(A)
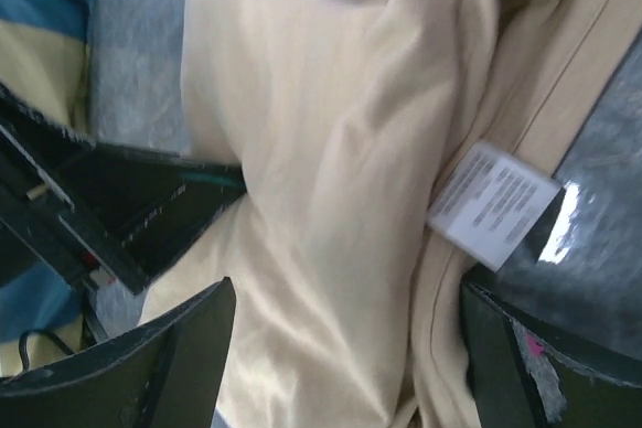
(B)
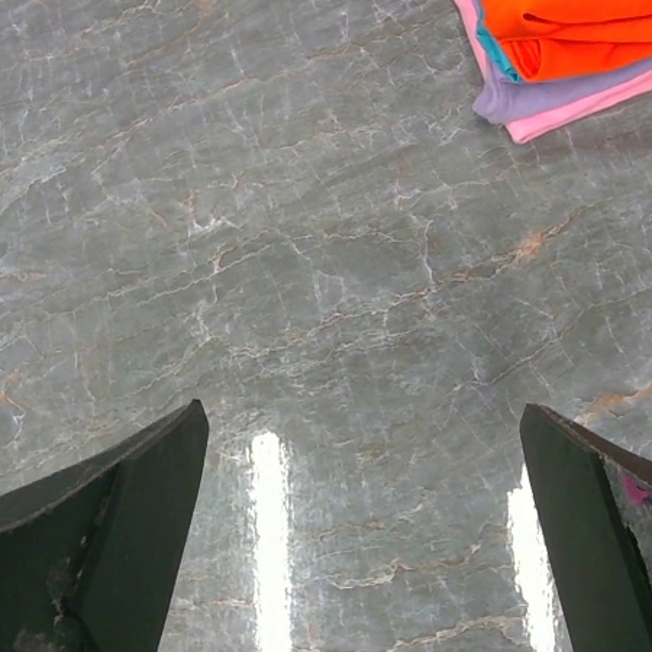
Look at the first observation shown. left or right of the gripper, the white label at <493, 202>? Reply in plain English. Right, I think.
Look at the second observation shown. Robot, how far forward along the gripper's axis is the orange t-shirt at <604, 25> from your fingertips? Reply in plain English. 211 mm or so.
